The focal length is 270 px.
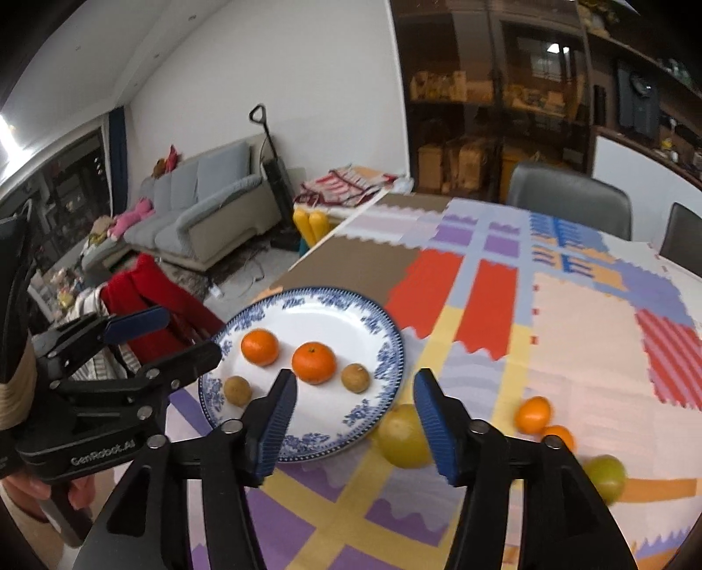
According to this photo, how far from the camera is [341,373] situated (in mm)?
230

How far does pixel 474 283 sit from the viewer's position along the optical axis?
332 mm

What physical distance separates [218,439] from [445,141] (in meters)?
1.404

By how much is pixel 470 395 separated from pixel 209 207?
5.788 ft

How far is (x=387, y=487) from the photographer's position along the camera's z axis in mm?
169

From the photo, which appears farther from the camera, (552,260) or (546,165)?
(546,165)

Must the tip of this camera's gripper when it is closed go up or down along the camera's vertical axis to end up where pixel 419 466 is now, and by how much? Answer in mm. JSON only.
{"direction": "down", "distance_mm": 82}

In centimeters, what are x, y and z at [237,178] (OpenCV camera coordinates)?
(-91.6, -96.4, 180.7)

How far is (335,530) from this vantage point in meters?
0.145

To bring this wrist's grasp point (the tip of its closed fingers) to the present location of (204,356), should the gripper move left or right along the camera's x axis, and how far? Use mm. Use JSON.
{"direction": "left", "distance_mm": 78}

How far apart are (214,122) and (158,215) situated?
51.73 inches

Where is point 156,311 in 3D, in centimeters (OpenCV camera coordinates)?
(-14.3, 0.7, 15.7)

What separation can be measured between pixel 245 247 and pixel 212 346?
2.245 metres

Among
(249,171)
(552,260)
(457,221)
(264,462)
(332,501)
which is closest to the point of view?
(264,462)

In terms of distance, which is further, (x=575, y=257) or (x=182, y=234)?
(x=182, y=234)

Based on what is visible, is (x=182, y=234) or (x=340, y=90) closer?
(x=340, y=90)

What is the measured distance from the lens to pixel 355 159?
5.152 feet

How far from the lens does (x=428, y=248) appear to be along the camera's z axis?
1.343ft

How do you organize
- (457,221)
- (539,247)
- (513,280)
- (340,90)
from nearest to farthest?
(513,280)
(539,247)
(457,221)
(340,90)

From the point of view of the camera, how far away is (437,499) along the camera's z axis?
6.08 inches

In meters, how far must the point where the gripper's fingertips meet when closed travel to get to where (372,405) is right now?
0.100

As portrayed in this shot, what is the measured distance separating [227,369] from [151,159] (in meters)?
4.272

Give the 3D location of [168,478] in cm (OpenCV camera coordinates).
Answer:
(-5.3, 5.0, 5.1)

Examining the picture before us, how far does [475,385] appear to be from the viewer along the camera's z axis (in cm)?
22.4

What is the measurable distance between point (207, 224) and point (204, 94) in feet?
4.916

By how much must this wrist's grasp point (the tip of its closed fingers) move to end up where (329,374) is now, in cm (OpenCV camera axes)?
(-2.4, 2.8, 10.6)

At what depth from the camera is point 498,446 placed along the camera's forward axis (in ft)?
0.214
